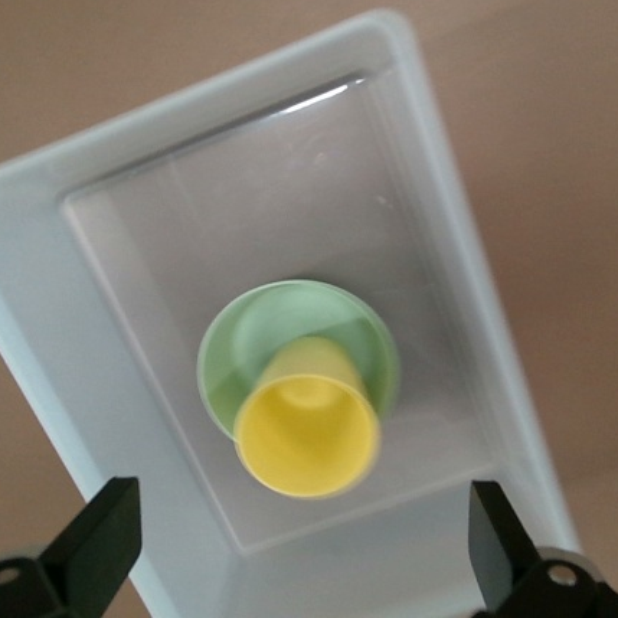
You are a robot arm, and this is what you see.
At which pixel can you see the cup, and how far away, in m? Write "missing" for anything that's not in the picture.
x=307, y=434, 0.348 m

